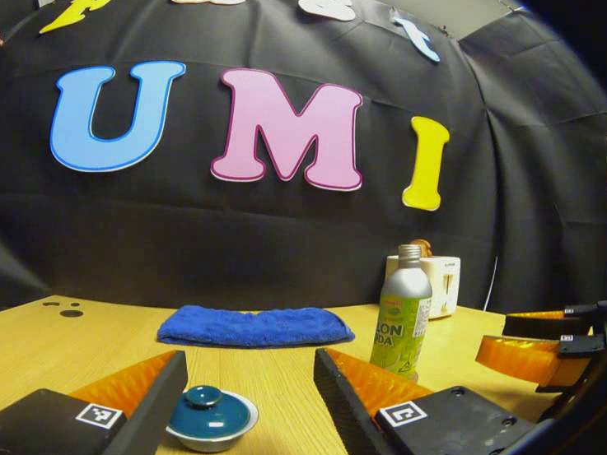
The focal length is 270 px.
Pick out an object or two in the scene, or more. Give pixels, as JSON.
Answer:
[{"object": "teacup", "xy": [212, 420]}]

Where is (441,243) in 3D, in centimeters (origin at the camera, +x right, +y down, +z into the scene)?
(43.0, 4.9, 74.0)

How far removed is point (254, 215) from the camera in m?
0.562

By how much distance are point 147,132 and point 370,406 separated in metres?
0.600

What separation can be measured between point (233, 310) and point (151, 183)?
37.5 cm

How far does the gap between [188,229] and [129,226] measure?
5.18 inches

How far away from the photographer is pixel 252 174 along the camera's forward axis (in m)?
0.545

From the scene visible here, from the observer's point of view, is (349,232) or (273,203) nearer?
(273,203)

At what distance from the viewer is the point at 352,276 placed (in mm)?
664

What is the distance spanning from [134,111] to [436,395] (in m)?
0.658

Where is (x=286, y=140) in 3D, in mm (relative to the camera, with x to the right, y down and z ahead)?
(-32, -223, 565)

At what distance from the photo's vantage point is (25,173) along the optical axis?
0.339 meters

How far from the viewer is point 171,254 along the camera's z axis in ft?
1.679

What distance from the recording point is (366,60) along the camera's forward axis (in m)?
0.653

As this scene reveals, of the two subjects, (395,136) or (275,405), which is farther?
(395,136)

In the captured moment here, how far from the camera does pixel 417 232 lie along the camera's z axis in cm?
71.2

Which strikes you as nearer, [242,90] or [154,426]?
[154,426]

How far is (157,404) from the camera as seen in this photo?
7.2 centimetres
